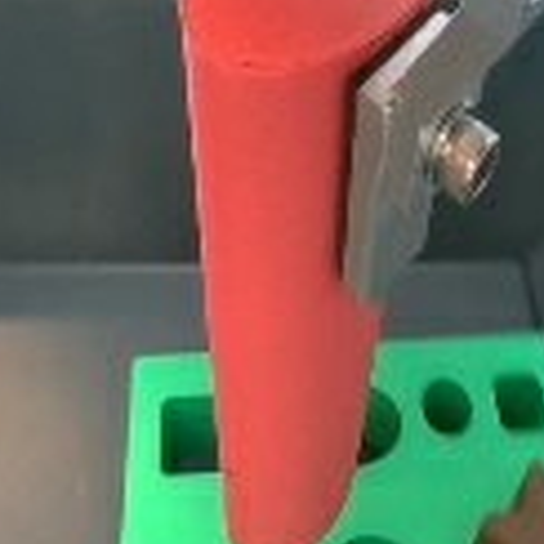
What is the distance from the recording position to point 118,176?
1.449ft

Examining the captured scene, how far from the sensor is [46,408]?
0.421 meters

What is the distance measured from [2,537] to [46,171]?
0.554 feet

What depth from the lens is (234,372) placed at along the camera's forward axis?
16.8 centimetres

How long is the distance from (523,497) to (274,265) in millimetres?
193

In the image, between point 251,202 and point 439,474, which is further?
point 439,474

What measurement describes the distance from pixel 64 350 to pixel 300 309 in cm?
32.3

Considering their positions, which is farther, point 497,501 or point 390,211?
point 497,501

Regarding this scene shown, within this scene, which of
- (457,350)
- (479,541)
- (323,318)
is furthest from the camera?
(457,350)

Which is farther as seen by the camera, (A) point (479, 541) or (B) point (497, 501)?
(B) point (497, 501)

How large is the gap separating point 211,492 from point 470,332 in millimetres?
195

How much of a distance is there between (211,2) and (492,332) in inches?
14.14

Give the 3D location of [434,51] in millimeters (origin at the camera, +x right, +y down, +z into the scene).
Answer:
(26, -26, 111)

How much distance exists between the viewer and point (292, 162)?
126 mm

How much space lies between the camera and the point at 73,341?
0.444 meters

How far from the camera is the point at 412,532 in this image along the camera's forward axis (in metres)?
0.329

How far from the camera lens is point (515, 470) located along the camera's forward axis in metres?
0.344

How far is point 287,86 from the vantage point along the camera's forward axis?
116mm

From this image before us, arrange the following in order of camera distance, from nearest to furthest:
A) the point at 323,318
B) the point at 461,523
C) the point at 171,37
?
the point at 323,318, the point at 461,523, the point at 171,37

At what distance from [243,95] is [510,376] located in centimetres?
29.4

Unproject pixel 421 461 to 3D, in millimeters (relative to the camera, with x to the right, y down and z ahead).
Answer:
(75, 72, 347)

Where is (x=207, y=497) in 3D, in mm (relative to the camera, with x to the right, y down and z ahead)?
(-32, 83, 339)

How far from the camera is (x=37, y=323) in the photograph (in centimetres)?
45.0
